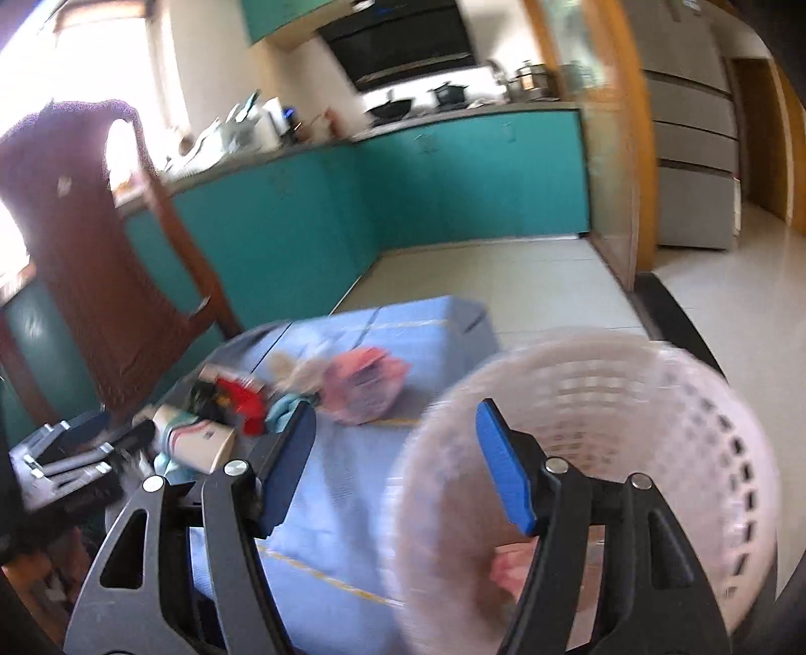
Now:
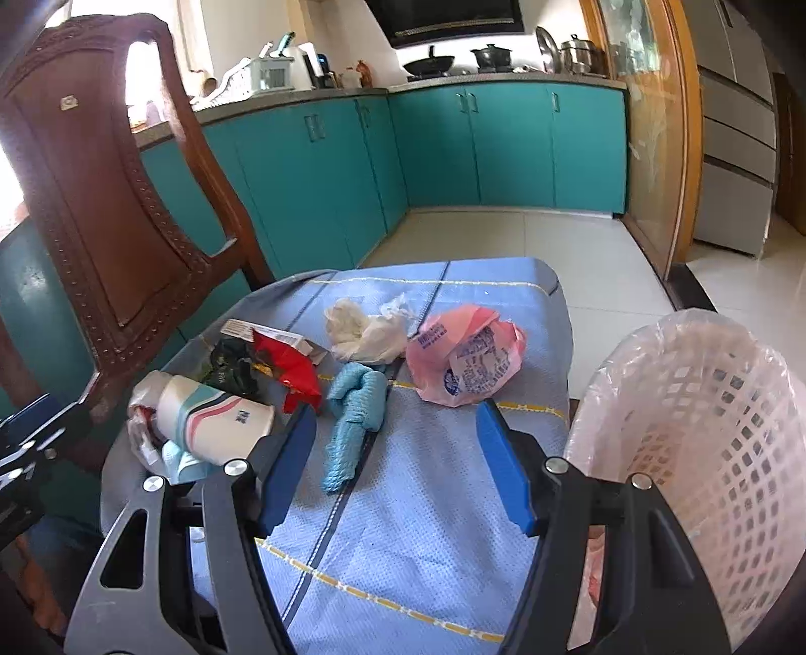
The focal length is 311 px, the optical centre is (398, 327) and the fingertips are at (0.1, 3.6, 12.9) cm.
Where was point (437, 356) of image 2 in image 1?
[340, 387]
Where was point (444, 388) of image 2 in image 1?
[347, 411]
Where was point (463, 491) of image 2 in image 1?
[354, 486]
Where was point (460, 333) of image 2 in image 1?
[351, 370]
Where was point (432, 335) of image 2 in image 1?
[337, 372]
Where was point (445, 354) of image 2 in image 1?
[343, 386]
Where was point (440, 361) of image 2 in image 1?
[342, 391]
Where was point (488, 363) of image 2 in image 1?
[377, 390]
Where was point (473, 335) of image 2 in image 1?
[360, 370]
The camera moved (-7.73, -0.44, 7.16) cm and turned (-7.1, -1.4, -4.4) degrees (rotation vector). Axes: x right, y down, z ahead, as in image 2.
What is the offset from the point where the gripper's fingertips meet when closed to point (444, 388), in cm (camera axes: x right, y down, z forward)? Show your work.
Match in image 1: (347, 411)
Lens distortion: small
With the camera's turn undone = (347, 411) rotated by (7.1, 1.4, 4.4) degrees = (351, 367)
Disparity in x = 351 - 444 = -93 px
Pixels from centre = 351 - 398 = -47 px
Depth = (focal length * move right - pixels from centre * move ahead) / disparity = (311 * (-7.73) - (-47) * 7.16) / (-93) = (-2404.03 - (-336.52)) / (-93) = -2067.51 / (-93) = 22.2 cm
Right of the camera = (x - centre x) * depth / focal length = (444 - 398) * 22.2 / 311 = 3.3 cm
Down from the camera = (y - centre y) * depth / focal length = (388 - 327) * 22.2 / 311 = 4.4 cm
Offset = (right, down, depth) - fingertips = (3.3, 4.4, 22.2) - (0.1, 3.6, 12.9) = (3.2, 0.8, 9.3) cm
Between the fingers? no
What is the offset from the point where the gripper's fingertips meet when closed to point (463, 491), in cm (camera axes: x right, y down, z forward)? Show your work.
Match in image 1: (354, 486)
Lens distortion: too large to triangulate
Depth: about 16.6 cm
Right of the camera: about 3.9 cm
Down from the camera: about 9.9 cm
Offset = (right, down, depth) - fingertips = (3.9, 9.9, 16.6) - (0.1, 3.6, 12.9) = (3.8, 6.3, 3.7) cm
Between the fingers? no
